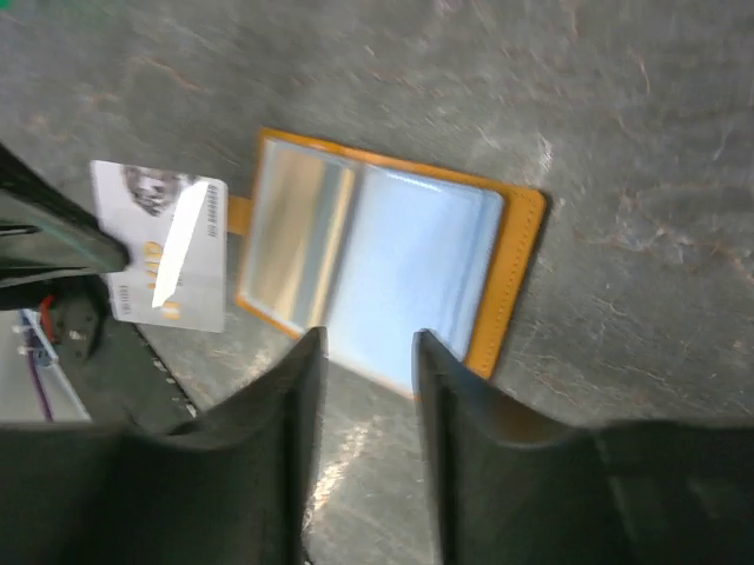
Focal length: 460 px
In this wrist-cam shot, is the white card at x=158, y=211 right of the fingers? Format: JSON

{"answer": false}

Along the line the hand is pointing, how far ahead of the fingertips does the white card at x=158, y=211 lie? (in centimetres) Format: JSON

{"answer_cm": 7.4}

